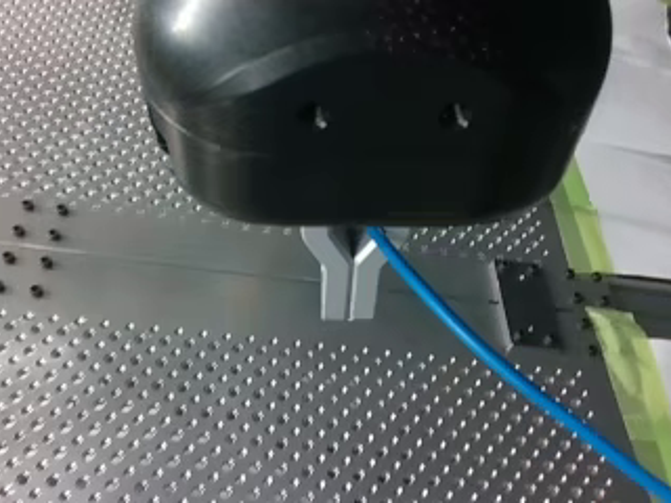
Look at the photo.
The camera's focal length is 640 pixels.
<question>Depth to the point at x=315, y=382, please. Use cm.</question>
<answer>Somewhere near 52.3cm.</answer>
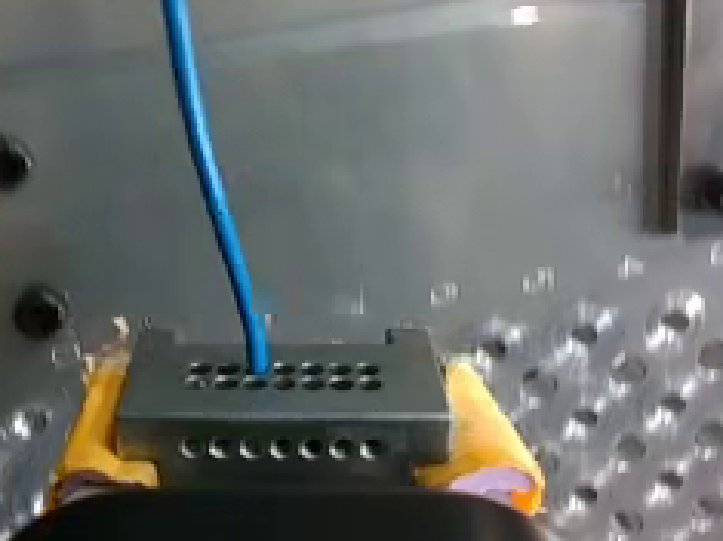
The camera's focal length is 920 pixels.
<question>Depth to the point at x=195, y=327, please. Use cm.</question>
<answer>Somewhere near 19.0cm.</answer>
